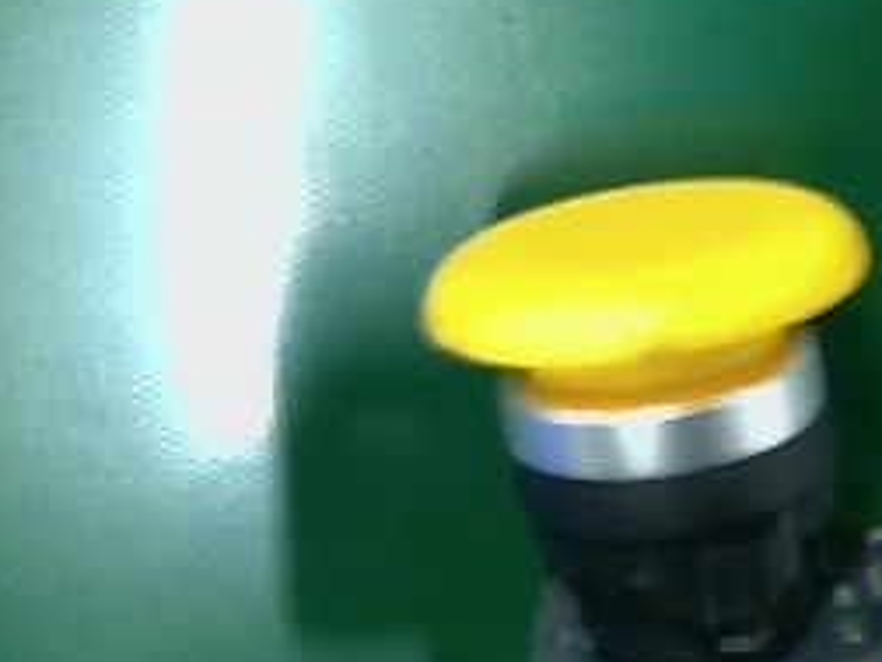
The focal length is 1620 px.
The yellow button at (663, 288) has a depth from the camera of 5.7 in.
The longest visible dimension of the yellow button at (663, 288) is 1.7 in.
